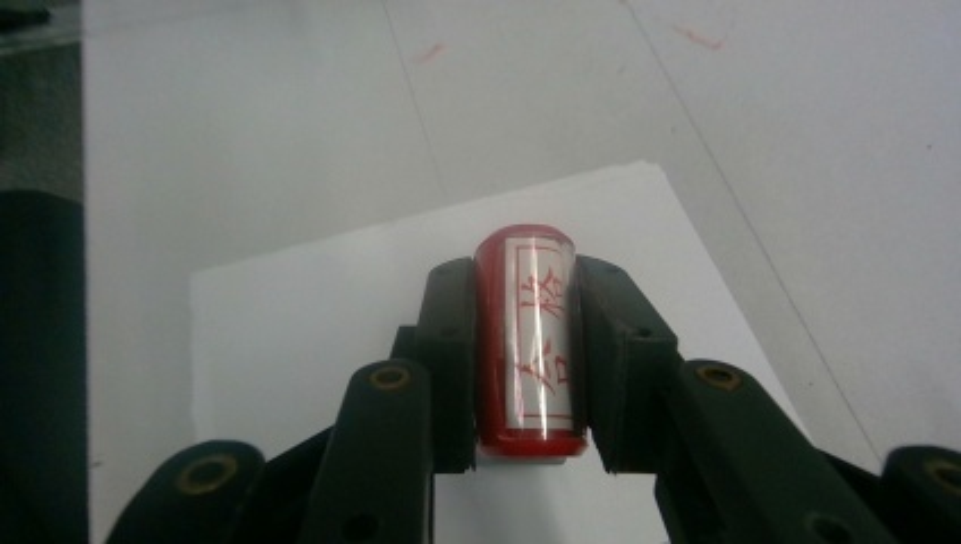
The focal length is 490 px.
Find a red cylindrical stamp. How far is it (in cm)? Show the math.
Position in the image: (529, 316)
Opposite edges: (530, 225), (530, 456)
Apparent size = 456 - 225 = 231 px
Actual size ~ 4.3 cm
Depth = focal length * actual size / apparent size = 490 * 4.3 / 231 = 9.1 cm
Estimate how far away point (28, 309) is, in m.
0.20
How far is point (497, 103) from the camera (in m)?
0.17
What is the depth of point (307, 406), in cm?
13.1
